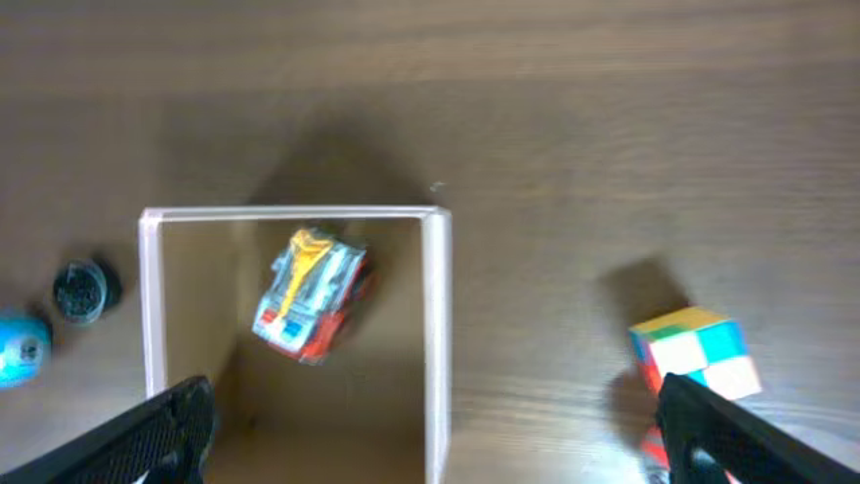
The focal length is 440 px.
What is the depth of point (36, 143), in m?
0.40
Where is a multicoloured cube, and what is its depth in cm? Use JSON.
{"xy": [688, 343], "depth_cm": 27.9}
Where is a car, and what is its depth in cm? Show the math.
Pixel: (324, 273)
Endpoints: (277, 348), (341, 242)
Size in pixels = √((341 - 277)² + (348 - 242)²) = 124 px
True size ≈ 8.6 cm
Depth = focal length · true size / size in pixels = 440 · 8.6 / 124 = 30.5 cm
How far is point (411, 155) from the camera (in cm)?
35.0
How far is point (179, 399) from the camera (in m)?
0.08
